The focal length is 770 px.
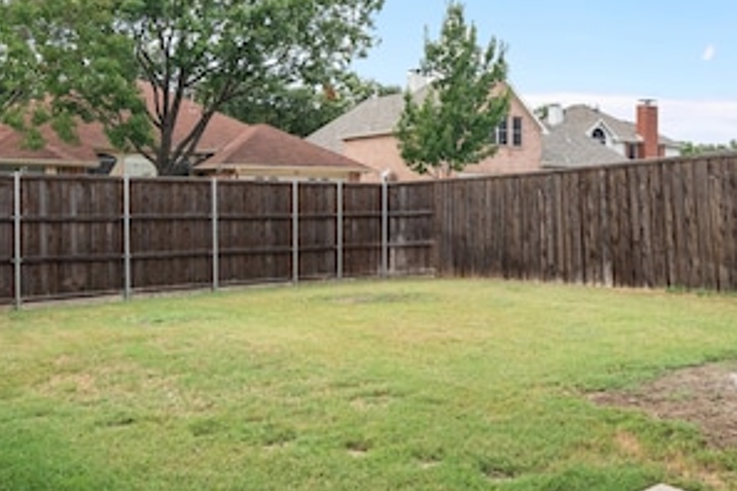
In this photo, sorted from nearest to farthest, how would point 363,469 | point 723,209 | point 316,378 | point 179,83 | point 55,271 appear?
point 363,469 → point 316,378 → point 723,209 → point 55,271 → point 179,83

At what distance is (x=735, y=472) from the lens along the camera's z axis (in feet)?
10.7

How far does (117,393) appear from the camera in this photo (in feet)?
17.6

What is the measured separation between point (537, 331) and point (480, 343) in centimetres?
86

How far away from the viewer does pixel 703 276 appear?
9842mm

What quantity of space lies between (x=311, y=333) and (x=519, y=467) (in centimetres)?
438

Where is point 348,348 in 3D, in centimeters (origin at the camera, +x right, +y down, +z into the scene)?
(-14, 87, 670)

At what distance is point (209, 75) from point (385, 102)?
34.0ft

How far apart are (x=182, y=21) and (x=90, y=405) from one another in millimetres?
15358

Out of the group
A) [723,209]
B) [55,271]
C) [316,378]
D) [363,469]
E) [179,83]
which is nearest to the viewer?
[363,469]

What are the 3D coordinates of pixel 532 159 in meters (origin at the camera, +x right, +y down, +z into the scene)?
(6.35, -3.32, 28.80)

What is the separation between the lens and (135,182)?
12.0 meters

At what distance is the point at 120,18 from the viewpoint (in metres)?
19.0

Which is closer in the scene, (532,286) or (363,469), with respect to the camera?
(363,469)

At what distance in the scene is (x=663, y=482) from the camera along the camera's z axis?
126 inches

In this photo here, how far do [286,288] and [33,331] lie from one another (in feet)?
15.4

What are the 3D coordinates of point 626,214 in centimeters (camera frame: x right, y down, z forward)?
(383, -46, 1095)

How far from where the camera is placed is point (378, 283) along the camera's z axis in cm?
1327

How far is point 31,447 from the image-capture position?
412 centimetres

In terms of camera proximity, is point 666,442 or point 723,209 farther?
point 723,209

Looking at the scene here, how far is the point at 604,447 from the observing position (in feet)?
12.0

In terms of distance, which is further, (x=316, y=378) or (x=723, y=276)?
(x=723, y=276)

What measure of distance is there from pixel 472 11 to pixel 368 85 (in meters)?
15.1
